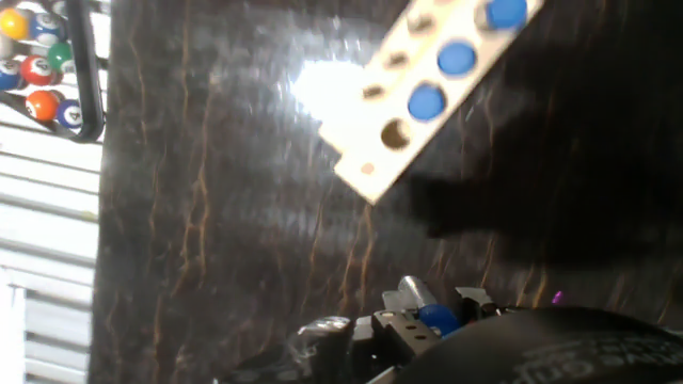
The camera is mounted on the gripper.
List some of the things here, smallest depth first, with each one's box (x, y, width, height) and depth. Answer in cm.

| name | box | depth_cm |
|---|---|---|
| wooden block with holes | [319, 0, 223, 204] | 29.0 |
| orange billiard ball | [0, 9, 29, 32] | 38.9 |
| blue billiard ball | [30, 13, 36, 34] | 39.1 |
| black billiard ball rack | [0, 0, 107, 143] | 39.4 |
| green billiard ball | [48, 43, 28, 31] | 39.4 |
| red billiard ball | [20, 55, 35, 30] | 39.5 |
| white billiard ball | [0, 32, 15, 28] | 39.5 |
| orange billiard ball | [26, 91, 34, 31] | 40.2 |
| blue billiard ball | [57, 99, 26, 30] | 40.3 |
| blue billiard ball | [0, 60, 22, 31] | 40.3 |

